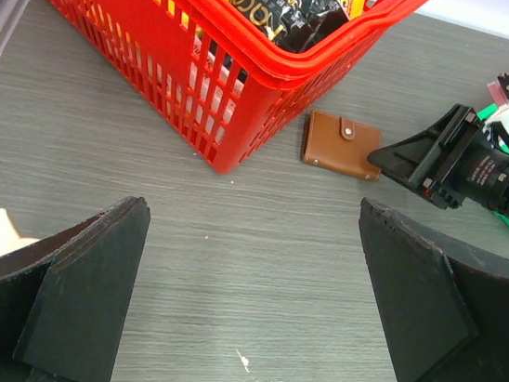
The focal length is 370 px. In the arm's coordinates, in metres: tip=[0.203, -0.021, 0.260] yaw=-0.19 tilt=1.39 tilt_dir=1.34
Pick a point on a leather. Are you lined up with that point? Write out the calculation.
Leather: at (339, 143)
Spot straight below the gripper: (193, 299)
Offset right in the image ≈ 0.168 m
Offset up in the image ≈ 0.194 m
Image right, in the arm's axes = (cos(yaw), sin(yaw)) = (cos(-0.19), sin(-0.19)) = (0.982, -0.189)
Image up, in the arm's axes = (-sin(yaw), cos(yaw)) = (0.189, 0.982)
Move = offset right × image right + offset up × image up = 0.168 × (0.982, -0.189) + 0.194 × (0.189, 0.982) = (0.202, 0.159) m
New position = tip + move = (0.203, -0.021) + (0.202, 0.159) = (0.405, 0.138) m
Length of the move = √(0.202² + 0.159²) = 0.257 m
Lined up (within 0.02 m)? 0.257 ≥ 0.02, so no
